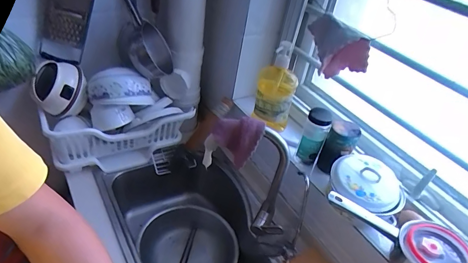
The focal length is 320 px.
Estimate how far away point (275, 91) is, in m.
0.87
